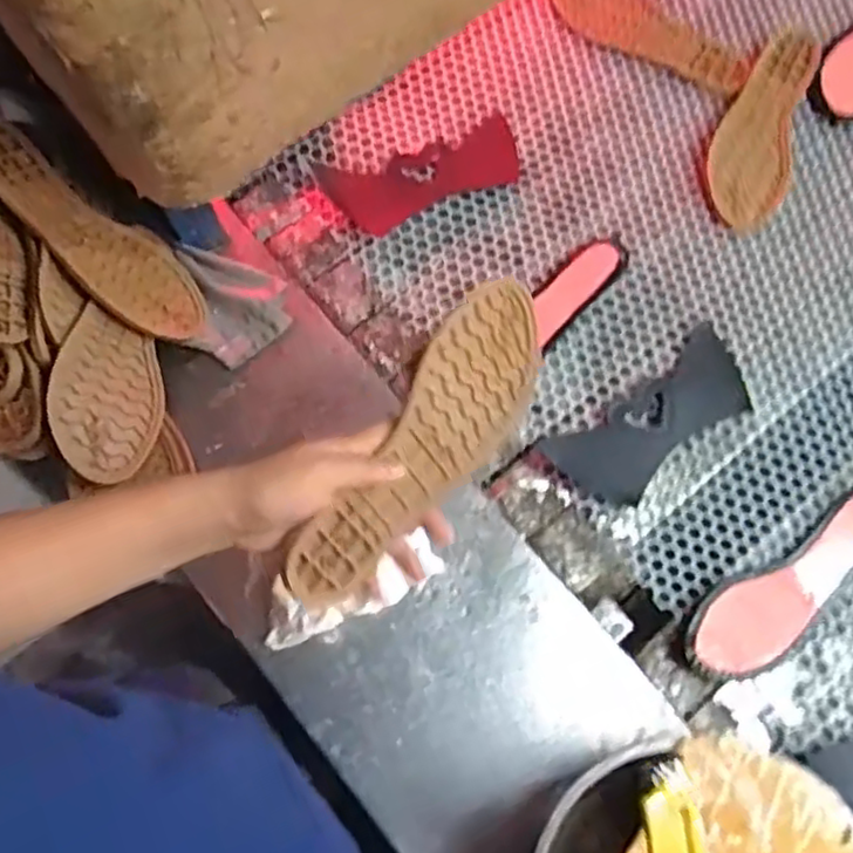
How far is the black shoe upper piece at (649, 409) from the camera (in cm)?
72.4
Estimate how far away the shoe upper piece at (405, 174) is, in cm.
79.3
